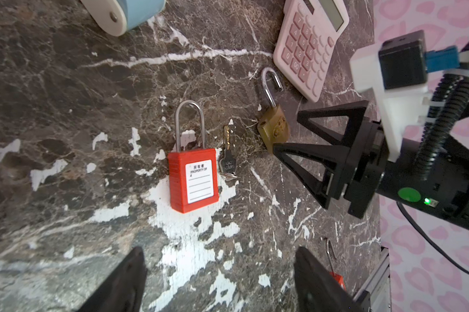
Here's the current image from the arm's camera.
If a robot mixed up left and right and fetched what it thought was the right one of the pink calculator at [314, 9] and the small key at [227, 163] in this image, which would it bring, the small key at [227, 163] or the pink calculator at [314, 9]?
The small key.

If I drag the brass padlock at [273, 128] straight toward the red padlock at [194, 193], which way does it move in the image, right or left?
Left.

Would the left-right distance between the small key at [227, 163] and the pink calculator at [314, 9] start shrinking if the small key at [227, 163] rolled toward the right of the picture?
Yes.

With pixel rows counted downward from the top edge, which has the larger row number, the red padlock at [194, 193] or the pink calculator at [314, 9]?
The red padlock.

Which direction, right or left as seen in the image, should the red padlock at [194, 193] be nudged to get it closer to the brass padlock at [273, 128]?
Right.

